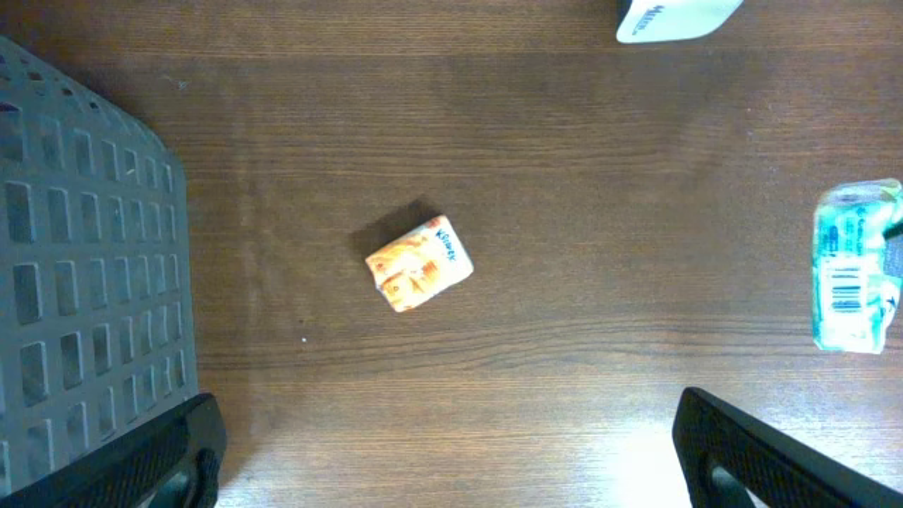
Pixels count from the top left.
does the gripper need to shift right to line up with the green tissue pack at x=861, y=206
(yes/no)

yes

